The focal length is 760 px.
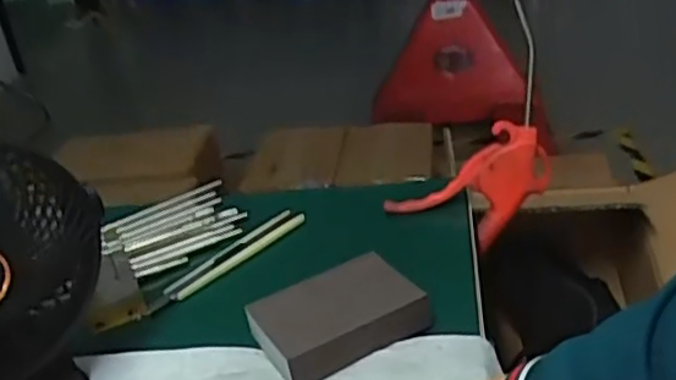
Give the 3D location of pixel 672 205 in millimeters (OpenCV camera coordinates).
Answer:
(319, 15, 723)

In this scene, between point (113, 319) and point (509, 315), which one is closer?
point (113, 319)

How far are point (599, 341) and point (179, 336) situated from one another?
0.301 metres

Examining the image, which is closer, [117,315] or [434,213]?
[117,315]

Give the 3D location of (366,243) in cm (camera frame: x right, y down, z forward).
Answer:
(2.2, 4.3, 60.6)

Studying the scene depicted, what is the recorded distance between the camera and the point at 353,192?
24.60 inches

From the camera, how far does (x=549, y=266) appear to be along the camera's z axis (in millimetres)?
781

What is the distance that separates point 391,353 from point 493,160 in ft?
0.605

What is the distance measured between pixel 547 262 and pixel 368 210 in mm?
268

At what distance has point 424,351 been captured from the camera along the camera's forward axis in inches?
17.66

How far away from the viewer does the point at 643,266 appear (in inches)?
30.27

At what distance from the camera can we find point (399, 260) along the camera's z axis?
60.4 cm

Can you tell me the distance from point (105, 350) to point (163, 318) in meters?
0.045

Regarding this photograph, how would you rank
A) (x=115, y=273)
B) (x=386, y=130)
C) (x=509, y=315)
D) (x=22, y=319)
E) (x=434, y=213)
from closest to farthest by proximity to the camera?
(x=22, y=319)
(x=115, y=273)
(x=434, y=213)
(x=509, y=315)
(x=386, y=130)

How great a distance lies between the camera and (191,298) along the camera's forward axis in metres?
0.550

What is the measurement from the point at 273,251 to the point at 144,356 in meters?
0.135

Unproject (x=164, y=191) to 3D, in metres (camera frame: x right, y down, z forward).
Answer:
(-0.311, 0.003, 1.369)

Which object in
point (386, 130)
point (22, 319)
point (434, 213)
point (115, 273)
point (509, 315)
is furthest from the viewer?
point (386, 130)

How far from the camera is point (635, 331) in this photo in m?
0.266

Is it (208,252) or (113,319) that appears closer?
(113,319)

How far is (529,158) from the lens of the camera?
22.12 inches

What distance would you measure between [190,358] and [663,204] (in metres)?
0.479

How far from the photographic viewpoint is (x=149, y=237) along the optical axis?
61.3 cm
